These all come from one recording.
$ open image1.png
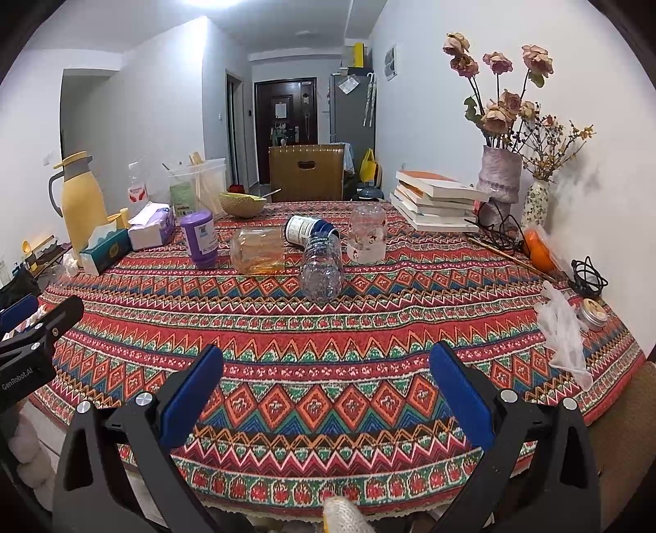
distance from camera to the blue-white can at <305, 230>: 17.9 in
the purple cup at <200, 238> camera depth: 15.5 in
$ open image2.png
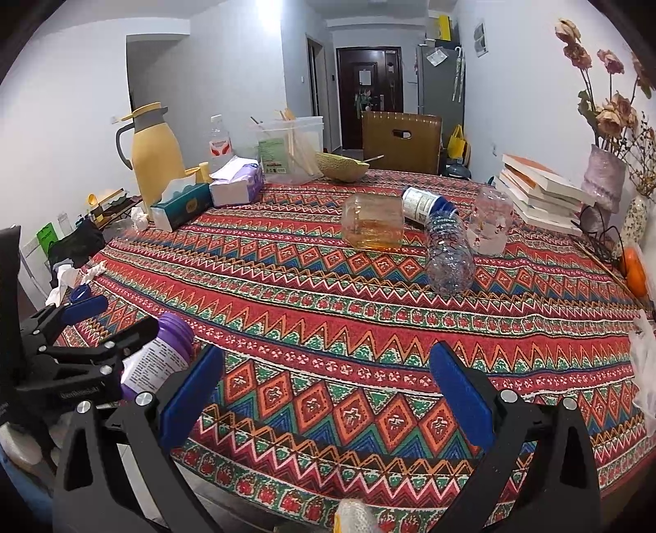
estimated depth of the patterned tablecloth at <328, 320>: 10.5 in
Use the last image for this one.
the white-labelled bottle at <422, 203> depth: 14.7 in
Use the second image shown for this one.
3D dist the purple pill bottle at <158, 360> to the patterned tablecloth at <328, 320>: 6.9 in
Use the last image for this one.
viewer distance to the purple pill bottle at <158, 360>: 6.6 in
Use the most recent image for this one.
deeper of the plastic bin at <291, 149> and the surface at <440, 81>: the surface at <440, 81>
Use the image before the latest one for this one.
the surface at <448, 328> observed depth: 11.6 in
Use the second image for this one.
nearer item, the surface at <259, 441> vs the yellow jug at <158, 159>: the surface at <259, 441>
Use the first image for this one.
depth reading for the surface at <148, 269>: 17.2 in
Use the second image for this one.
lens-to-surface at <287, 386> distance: 8.1 in
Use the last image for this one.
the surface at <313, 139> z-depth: 23.9 in
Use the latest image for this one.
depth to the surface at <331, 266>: 13.4 in
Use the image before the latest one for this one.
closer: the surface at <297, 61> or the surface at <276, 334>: the surface at <276, 334>
